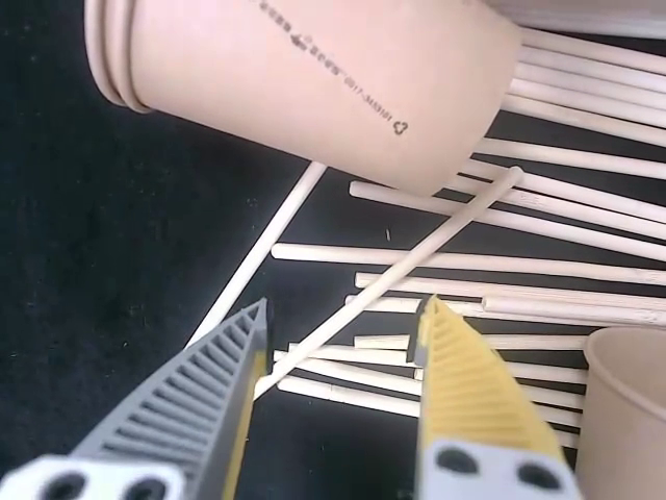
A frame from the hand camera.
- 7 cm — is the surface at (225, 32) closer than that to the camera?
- no
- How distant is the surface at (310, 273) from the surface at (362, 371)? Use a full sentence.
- In the real scene, the surface at (362, 371) and the surface at (310, 273) are separated by 4.2 cm, point to point.
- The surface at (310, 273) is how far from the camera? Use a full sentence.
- In camera coordinates, the surface at (310, 273) has a depth of 17.6 cm.
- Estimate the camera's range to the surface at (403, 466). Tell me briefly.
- The surface at (403, 466) sits 18.4 cm from the camera.
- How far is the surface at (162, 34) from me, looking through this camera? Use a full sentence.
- The surface at (162, 34) lies at roughly 10.4 cm from the camera.
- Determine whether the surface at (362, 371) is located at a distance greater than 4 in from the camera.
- yes
